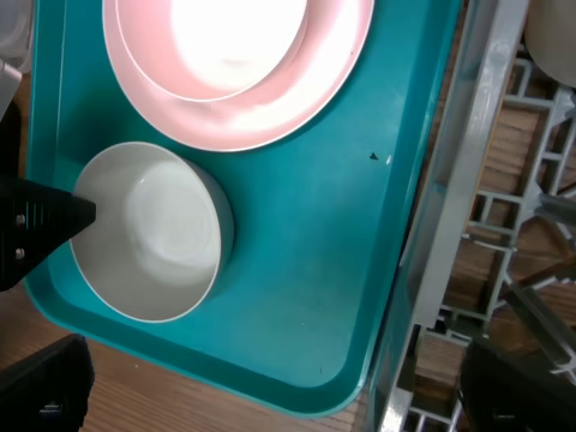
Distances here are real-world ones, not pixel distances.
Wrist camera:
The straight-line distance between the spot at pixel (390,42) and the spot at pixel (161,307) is 228 mm.
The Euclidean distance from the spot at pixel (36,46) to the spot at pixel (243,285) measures 248 mm.
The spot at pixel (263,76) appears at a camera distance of 233 mm.
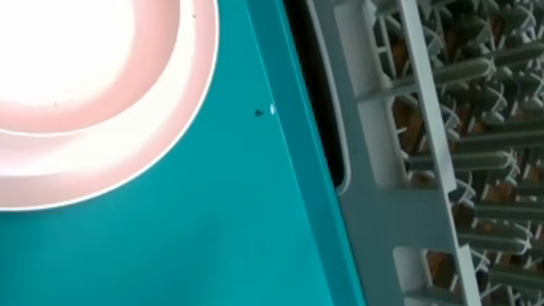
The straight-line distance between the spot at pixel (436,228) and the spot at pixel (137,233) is 157 mm.
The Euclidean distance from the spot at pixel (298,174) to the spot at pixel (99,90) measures 124 mm.
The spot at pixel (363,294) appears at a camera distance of 327 mm.
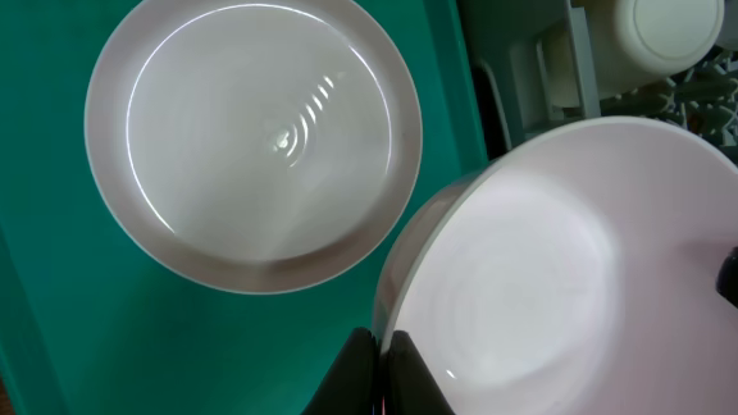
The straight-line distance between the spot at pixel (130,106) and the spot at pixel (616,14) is 256 mm.
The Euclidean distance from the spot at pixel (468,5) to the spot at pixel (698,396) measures 234 mm.
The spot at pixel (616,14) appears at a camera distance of 191 mm.
